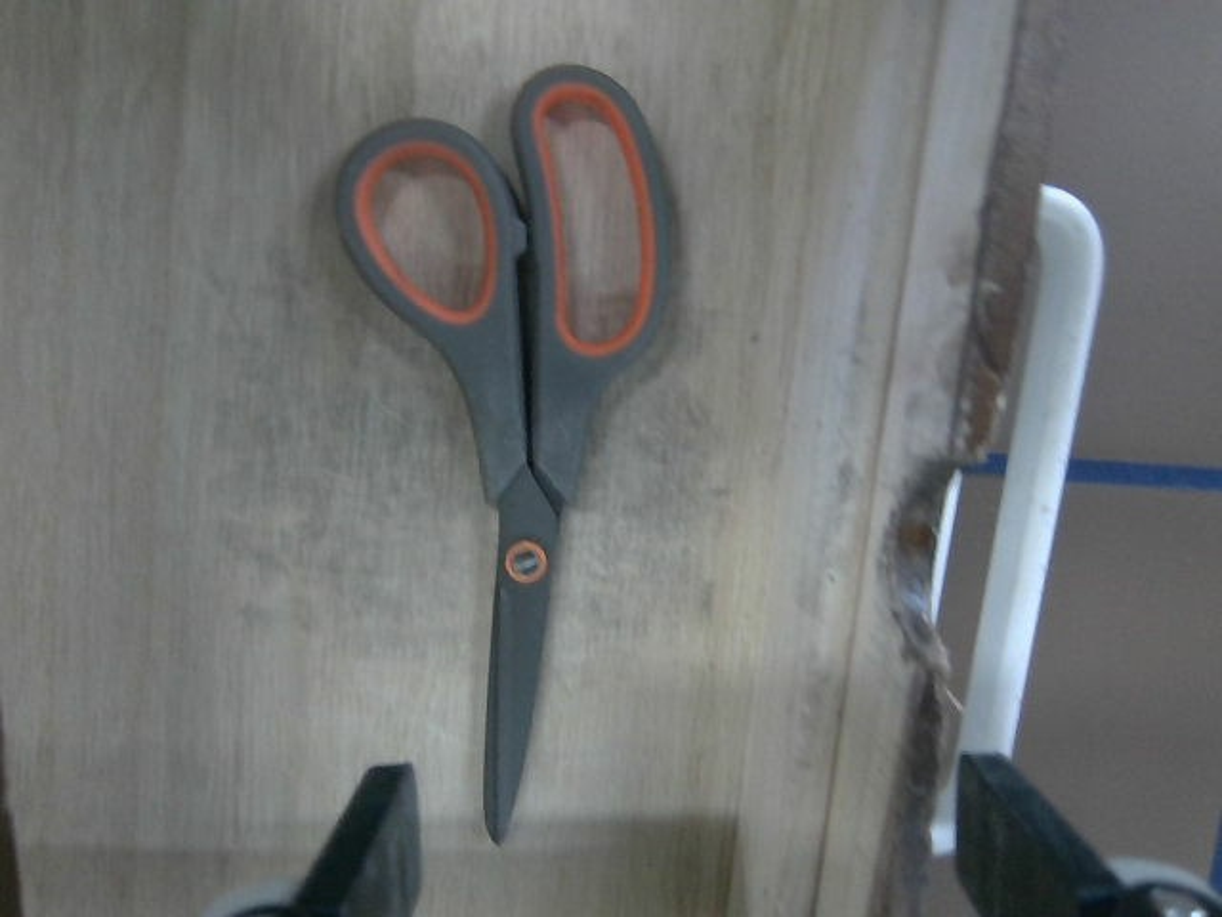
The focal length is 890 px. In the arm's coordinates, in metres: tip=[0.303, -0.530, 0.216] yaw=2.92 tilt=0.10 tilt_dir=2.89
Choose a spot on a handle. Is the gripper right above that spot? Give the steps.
Handle: pixel (478, 335)
Where the gripper would land: (638, 660)
Error right in the picture: about -0.036 m
Error up in the picture: about 0.082 m
Picture right, in the arm's axes = (cos(yaw), sin(yaw)) = (cos(2.92), sin(2.92)) = (-0.976, 0.220)
Picture up, in the arm's axes = (-sin(yaw), cos(yaw)) = (-0.220, -0.976)
Move = error right * picture right + error up * picture up = -0.036 * (-0.976, 0.220) + 0.082 * (-0.220, -0.976) = (0.017, -0.088) m
New position = tip + move = (0.303, -0.530) + (0.017, -0.088) = (0.320, -0.618) m
Distance to move = sqrt(0.017^2 + (-0.088)^2) = 0.090 m
Lined up (within 0.02 m)? 0.090 >= 0.02, so no
